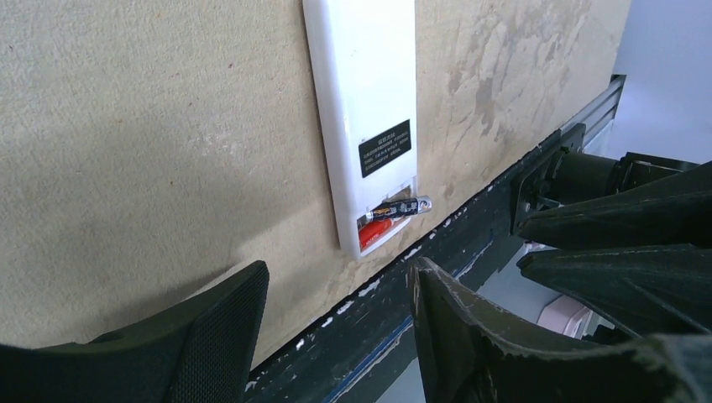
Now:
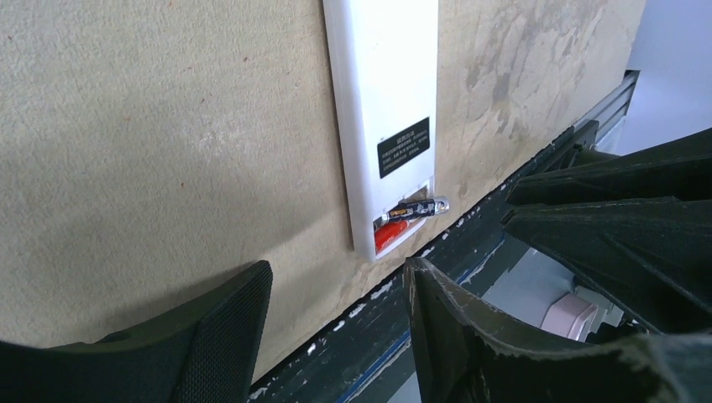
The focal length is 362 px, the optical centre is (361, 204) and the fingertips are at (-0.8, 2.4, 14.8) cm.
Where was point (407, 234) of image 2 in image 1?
[392, 233]
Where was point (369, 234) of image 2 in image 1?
[353, 232]
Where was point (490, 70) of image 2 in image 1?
[472, 75]
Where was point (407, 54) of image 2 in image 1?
[386, 60]
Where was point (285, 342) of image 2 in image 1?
[273, 338]
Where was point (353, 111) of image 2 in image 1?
[335, 114]
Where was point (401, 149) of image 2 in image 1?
[383, 149]
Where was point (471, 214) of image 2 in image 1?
[458, 215]
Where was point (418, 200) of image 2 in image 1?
[402, 199]
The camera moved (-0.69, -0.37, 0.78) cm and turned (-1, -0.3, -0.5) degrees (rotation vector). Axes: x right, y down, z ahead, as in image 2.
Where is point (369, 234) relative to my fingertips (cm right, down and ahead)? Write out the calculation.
Match in image 1: (353, 232)
Lens distortion: small
Without the rotation = (353, 232) rotated by (1, 0.3, 0.5) degrees = (355, 226)
Disparity in x = 355 − 369 = -14 px
Pixels from centre = 355 − 361 = -6 px
Depth = (focal length × move right − pixels from centre × move ahead) ÷ disparity = (362 × (-0.69) − (-6) × 0.78) ÷ (-14) = (-249.78 − (-4.68)) ÷ (-14) = -245.1 ÷ (-14) = 17.5 cm
Right of the camera = (x − centre x) × depth ÷ focal length = (369 − 361) × 17.5 ÷ 362 = 0.4 cm
Down from the camera = (y − centre y) × depth ÷ focal length = (234 − 204) × 17.5 ÷ 362 = 1.5 cm
Offset = (right, down, depth) − fingertips = (0.4, 1.5, 17.5) − (-0.8, 2.4, 14.8) = (1.2, -0.9, 2.7) cm
Would the fingertips close on that exact spot? no
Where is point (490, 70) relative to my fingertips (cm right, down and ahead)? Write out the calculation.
Match in image 1: (472, 75)
Lens distortion: small
Without the rotation = (472, 75) rotated by (1, 0.3, 0.5) degrees = (476, 69)
Disparity in x = 476 − 490 = -14 px
Pixels from centre = 476 − 361 = 115 px
Depth = (focal length × move right − pixels from centre × move ahead) ÷ disparity = (362 × (-0.69) − 115 × 0.78) ÷ (-14) = (-249.78 − 89.7) ÷ (-14) = -339.48 ÷ (-14) = 24.2 cm
Right of the camera = (x − centre x) × depth ÷ focal length = (490 − 361) × 24.2 ÷ 362 = 8.6 cm
Down from the camera = (y − centre y) × depth ÷ focal length = (70 − 204) × 24.2 ÷ 362 = -9.0 cm
Offset = (right, down, depth) − fingertips = (8.6, -9.0, 24.2) − (-0.8, 2.4, 14.8) = (9.4, -11.4, 9.4) cm
Would the fingertips close on that exact spot? no
